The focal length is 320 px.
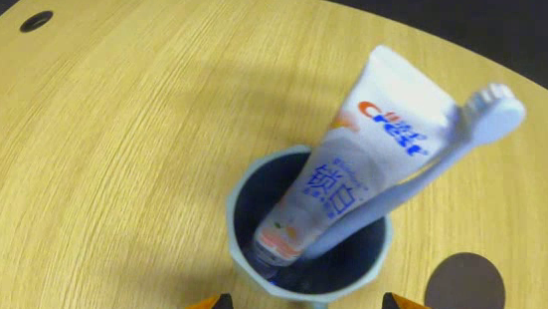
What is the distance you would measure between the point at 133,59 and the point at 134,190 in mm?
178

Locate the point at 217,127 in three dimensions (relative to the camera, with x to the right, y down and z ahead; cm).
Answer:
(-5.3, -2.9, 29.3)

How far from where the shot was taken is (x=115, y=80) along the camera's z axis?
1.018 ft

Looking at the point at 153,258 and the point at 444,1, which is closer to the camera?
the point at 153,258

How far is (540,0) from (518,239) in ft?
1.141

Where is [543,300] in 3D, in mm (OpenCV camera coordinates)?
(295, 180, 220)

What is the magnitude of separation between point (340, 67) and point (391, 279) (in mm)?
260

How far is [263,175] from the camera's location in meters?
0.167

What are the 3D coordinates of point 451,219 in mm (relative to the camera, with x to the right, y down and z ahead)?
(169, 70, 265)

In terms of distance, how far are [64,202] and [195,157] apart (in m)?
0.135

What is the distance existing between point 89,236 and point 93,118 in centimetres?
13.3

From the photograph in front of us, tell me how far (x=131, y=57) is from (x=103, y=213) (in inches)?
7.97

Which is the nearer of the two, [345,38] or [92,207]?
[92,207]

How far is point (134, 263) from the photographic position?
0.225m

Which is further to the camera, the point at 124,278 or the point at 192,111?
the point at 192,111

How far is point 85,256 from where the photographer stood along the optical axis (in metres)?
0.222

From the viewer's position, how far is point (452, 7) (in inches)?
12.97

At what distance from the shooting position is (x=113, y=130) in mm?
281

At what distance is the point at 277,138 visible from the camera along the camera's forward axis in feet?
0.961

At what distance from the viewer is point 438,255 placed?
0.247 m

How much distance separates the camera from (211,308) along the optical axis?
13.0cm
